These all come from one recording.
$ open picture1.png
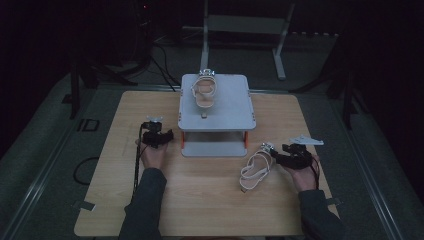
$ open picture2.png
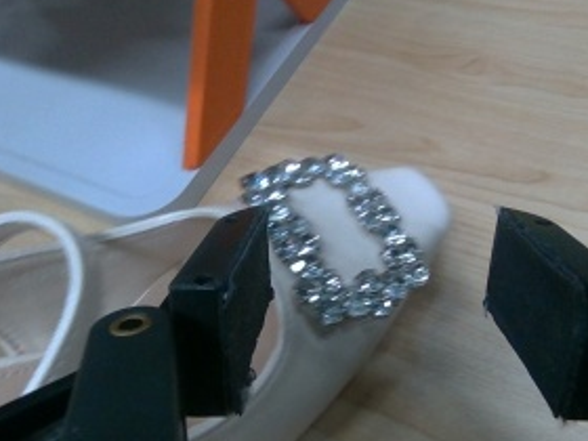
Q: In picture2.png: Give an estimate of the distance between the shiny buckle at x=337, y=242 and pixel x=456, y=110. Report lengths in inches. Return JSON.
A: {"result_in": 4.5}
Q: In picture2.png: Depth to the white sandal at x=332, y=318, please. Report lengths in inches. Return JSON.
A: {"result_in": 4.6}
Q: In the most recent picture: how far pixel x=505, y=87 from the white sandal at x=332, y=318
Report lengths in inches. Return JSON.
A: {"result_in": 6.3}
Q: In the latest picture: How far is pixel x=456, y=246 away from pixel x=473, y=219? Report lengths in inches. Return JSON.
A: {"result_in": 0.6}
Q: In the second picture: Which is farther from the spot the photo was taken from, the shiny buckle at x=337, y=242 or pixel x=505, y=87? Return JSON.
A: {"result": "pixel x=505, y=87"}
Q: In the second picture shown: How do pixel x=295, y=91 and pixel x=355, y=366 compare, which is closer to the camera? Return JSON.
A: {"result": "pixel x=355, y=366"}
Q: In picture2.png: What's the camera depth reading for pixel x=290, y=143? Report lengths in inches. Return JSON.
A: {"result_in": 8.3}
